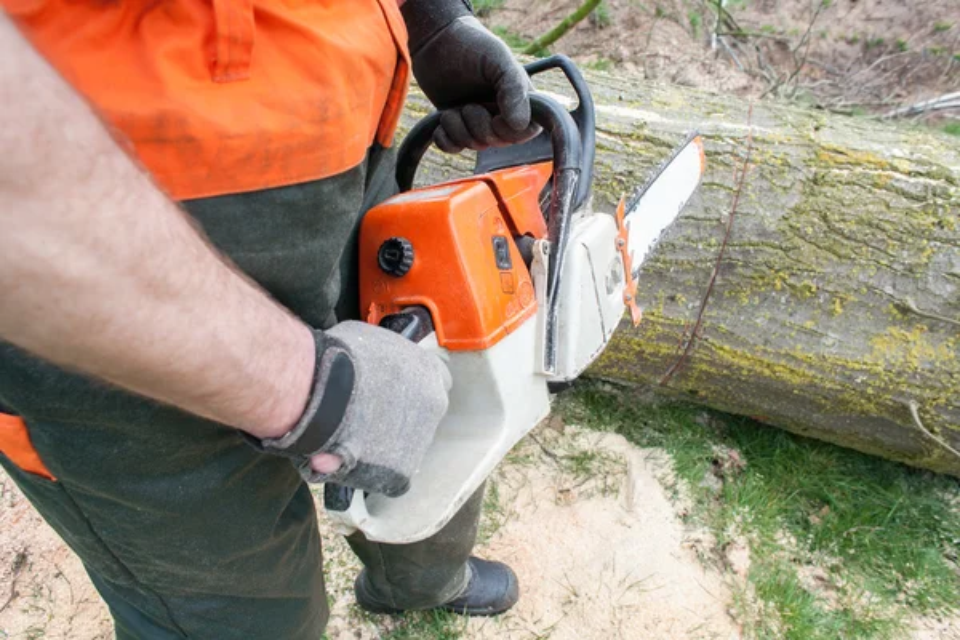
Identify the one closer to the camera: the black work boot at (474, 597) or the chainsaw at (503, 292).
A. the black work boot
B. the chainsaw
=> B.
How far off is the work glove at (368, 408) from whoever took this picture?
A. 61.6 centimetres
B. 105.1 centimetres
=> A.
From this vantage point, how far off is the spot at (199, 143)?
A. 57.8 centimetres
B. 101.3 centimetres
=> A.
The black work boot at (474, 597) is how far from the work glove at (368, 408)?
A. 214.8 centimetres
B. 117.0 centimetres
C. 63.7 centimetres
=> C.
